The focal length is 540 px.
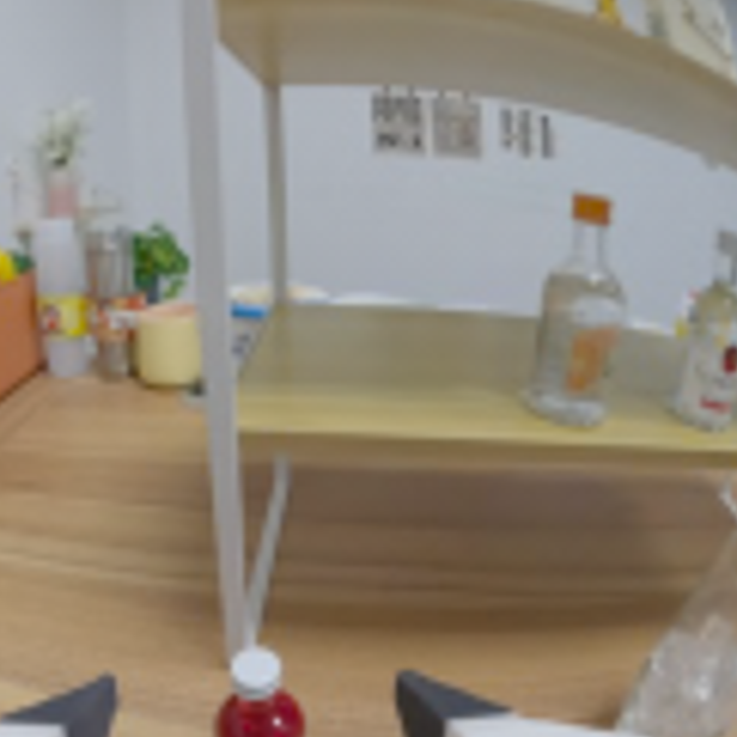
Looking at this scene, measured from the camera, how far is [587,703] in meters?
0.25

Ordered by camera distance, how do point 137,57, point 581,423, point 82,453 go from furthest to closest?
point 137,57
point 82,453
point 581,423

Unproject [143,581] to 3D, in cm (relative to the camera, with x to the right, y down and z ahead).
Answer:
(-14.8, 14.4, 31.5)

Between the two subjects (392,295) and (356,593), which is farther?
(392,295)

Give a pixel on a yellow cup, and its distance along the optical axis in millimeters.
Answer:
(167, 344), 589 millimeters

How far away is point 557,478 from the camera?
484mm

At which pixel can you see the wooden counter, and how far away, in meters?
[21,569], 0.302 meters

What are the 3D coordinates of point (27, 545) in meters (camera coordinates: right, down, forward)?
(-0.256, 0.133, 0.328)

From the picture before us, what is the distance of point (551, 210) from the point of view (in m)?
1.96

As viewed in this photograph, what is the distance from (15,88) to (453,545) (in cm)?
143.2

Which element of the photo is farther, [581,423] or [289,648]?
[289,648]

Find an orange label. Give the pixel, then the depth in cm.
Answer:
(587, 356), 20.9 cm

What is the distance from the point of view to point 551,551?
38.3 cm

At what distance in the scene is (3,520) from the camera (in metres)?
0.35

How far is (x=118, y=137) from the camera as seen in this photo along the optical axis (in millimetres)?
1679

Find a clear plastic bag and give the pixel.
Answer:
(691, 673)

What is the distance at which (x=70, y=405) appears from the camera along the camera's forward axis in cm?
56.2

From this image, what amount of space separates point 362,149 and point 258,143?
0.38 metres

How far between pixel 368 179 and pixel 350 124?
0.717 ft

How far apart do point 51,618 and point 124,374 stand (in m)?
0.41

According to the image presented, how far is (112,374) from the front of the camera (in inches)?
24.63

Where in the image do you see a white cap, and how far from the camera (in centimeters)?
[252,673], 15.9 centimeters
